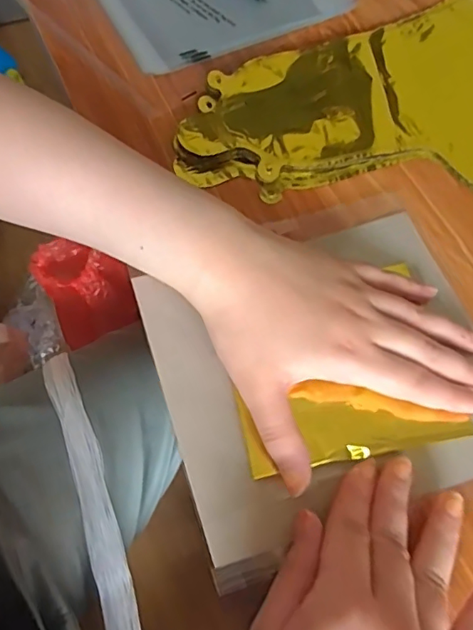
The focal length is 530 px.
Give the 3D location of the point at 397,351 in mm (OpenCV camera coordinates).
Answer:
(84, 18, 295)

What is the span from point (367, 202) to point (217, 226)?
0.447 ft

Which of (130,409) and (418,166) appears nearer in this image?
(418,166)

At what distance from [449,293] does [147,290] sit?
187 millimetres

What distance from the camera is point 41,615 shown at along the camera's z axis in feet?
1.364

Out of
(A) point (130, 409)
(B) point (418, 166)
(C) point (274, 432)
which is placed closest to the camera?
(C) point (274, 432)

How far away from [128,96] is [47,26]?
0.408ft

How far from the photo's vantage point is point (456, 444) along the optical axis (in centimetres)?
30.6

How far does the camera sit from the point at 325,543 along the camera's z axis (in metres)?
0.255

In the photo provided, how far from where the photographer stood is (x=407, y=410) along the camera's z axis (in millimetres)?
312

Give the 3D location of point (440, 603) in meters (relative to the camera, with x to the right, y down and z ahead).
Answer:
(0.088, 0.125, 0.253)

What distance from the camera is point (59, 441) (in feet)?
1.578

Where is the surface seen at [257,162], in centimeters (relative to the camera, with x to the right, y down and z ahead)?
(1.4, -10.9, 37.5)

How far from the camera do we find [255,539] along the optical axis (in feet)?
0.906

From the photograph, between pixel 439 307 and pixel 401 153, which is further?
pixel 401 153

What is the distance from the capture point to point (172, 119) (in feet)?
1.263

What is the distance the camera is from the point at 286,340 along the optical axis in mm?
281

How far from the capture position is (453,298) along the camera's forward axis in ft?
1.124

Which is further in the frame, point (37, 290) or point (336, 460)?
point (37, 290)

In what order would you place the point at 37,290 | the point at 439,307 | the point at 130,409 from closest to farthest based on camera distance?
1. the point at 439,307
2. the point at 130,409
3. the point at 37,290

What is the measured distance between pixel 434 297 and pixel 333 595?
7.24 inches

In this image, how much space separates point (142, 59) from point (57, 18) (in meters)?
0.096

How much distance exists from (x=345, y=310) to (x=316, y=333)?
2.2 centimetres
